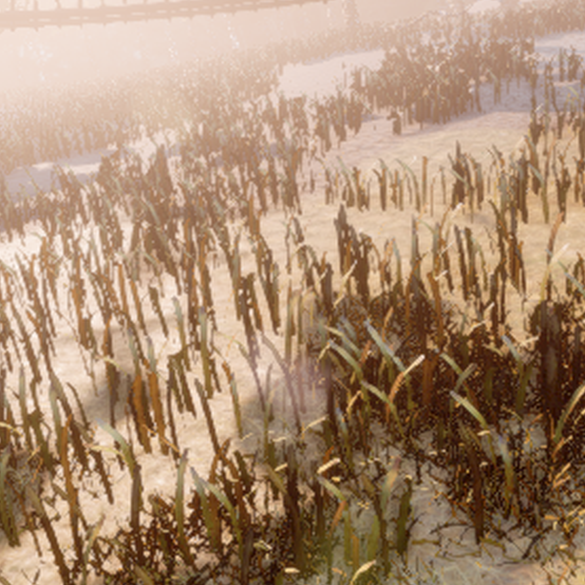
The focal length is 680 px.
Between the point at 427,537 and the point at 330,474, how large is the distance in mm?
990

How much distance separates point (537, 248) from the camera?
36.4 feet

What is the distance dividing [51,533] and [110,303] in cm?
583

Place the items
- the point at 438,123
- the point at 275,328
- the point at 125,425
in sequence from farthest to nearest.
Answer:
the point at 438,123 → the point at 275,328 → the point at 125,425

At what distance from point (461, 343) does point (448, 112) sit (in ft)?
43.0

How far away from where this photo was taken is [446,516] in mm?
6311

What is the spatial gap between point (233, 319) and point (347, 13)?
40106 mm

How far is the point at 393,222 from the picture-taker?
12.9m

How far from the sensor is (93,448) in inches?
235

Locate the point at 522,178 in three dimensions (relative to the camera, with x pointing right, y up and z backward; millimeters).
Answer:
(4009, 2098, -12428)

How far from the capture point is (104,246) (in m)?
13.6

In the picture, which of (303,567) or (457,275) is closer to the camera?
(303,567)

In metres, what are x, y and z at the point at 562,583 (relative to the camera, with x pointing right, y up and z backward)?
(2.01, -2.18, -5.70)

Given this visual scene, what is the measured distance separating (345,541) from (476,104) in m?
18.3

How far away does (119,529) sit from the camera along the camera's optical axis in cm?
636

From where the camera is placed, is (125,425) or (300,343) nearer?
(125,425)

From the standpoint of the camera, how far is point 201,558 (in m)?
5.98

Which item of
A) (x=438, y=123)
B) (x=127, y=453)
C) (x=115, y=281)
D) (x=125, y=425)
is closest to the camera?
(x=127, y=453)

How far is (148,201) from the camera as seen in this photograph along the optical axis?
12.4 m

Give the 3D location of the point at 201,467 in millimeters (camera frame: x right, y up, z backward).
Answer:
(-968, -1750, -7037)

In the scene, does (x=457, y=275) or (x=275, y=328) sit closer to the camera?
(x=275, y=328)

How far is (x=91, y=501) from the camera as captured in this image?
22.1ft

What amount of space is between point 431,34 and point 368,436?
122 ft
